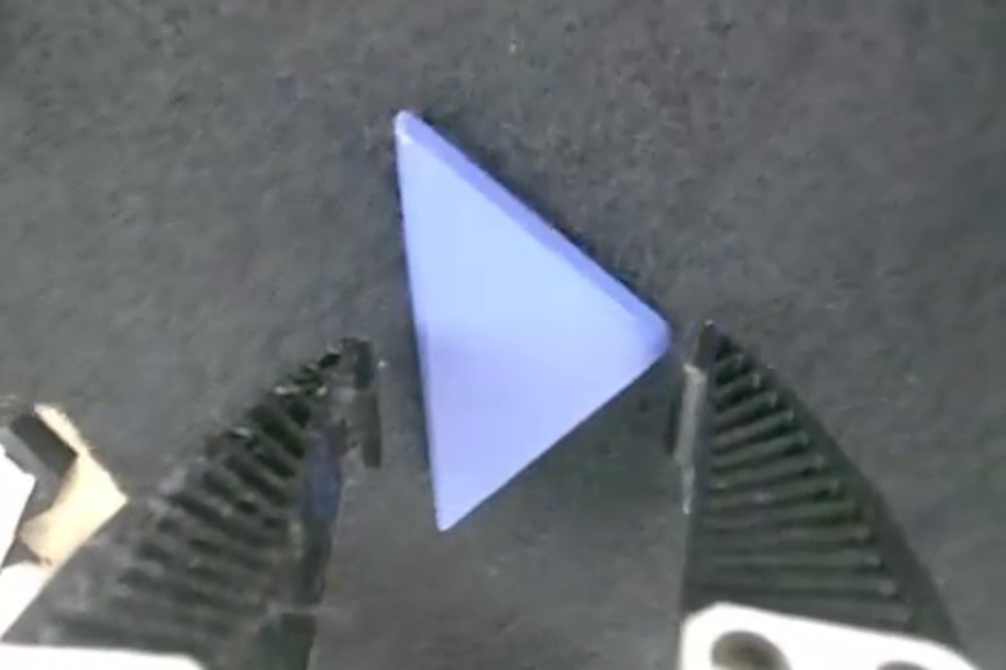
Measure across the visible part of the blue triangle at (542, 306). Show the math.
Actual size: about 3.1 cm
Edges: (413, 322), (636, 295)
Size in pixels = sqrt((636 - 413)^2 + (322 - 295)^2) = 225 px
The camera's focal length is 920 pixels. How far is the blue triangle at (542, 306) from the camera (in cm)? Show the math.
Depth = focal length * actual size / size in pixels = 920 * 3.1 / 225 = 12.7 cm
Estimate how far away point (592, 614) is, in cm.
16.2
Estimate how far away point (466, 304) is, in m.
0.127
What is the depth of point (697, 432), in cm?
10.8
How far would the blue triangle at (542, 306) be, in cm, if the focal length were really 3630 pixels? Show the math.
Depth = focal length * actual size / size in pixels = 3630 * 3.1 / 225 = 50.0 cm
